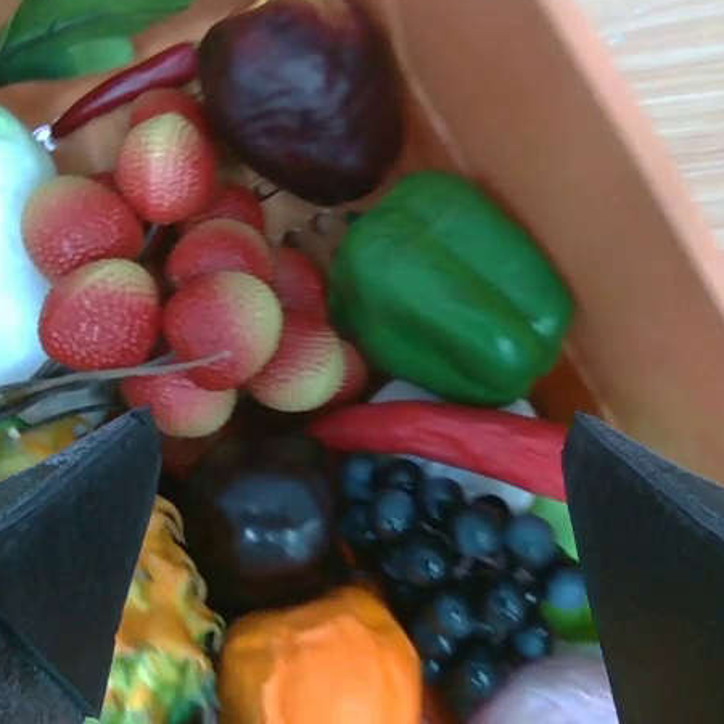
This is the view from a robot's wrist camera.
<question>how wide the green pepper at (448, 290) is?</question>
<answer>Close to 8.5 centimetres.</answer>
<question>How far away does the pineapple at (168, 636) sit from the point where this was shot?</question>
<answer>18.7 centimetres, roughly.</answer>
<question>From this vantage point, how far off is the red pepper at (504, 446)?</question>
<answer>It's 24.2 centimetres away.</answer>
<question>Could you estimate how far the green pepper at (448, 290) is from the camera?</question>
<answer>I'd say 24.1 centimetres.</answer>
